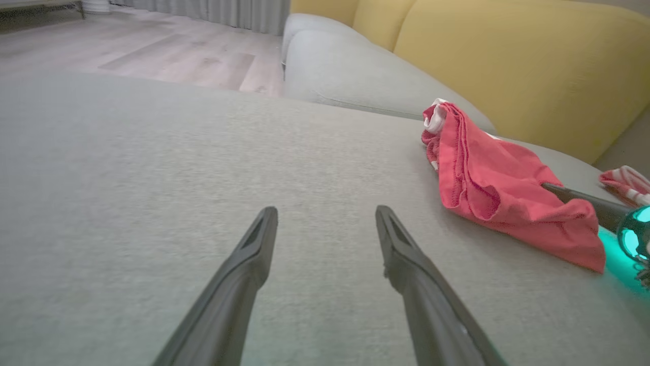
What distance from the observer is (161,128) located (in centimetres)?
22.6

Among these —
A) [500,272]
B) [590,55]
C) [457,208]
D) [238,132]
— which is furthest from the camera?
[590,55]

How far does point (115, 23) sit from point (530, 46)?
2952 mm

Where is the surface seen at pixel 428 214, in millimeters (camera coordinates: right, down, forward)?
(85, 17, 205)

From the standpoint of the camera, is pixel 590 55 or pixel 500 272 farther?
pixel 590 55

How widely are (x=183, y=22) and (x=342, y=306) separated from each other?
3.481 meters

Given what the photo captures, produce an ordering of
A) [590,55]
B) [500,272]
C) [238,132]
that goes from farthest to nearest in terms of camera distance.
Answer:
[590,55] > [238,132] > [500,272]

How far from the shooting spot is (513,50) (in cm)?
70.6

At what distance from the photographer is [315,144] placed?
255mm

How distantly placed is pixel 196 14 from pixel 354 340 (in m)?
3.883

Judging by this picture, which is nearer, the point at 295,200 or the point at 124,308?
the point at 124,308

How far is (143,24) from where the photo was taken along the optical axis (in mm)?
2158

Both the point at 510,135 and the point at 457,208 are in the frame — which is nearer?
the point at 457,208

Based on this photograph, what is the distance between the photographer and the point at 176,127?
0.763 feet

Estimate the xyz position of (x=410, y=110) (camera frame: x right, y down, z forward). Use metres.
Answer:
(0.204, -0.201, 0.592)

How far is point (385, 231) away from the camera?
0.311ft

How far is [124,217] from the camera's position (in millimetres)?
147

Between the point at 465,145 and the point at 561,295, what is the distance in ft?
0.441

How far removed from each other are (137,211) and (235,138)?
109 millimetres

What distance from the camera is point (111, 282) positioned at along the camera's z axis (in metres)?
0.120

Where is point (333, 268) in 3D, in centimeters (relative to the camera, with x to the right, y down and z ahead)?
(0.5, 4.5, 15.2)

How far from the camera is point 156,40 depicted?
5.994 feet

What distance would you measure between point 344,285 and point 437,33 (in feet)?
4.256
